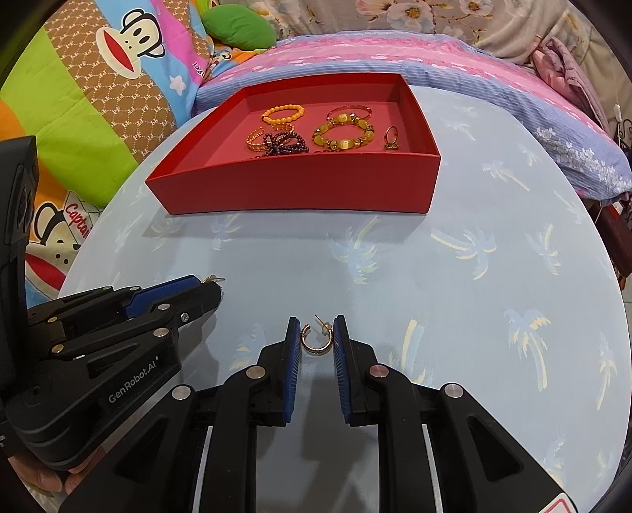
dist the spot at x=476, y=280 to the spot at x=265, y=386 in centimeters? 13.5
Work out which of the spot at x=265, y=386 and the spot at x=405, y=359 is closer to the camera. spot at x=265, y=386
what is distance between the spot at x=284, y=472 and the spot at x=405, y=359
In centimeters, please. 8.9
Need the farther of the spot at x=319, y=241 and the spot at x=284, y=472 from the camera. spot at x=319, y=241
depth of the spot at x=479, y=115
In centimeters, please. 25.2
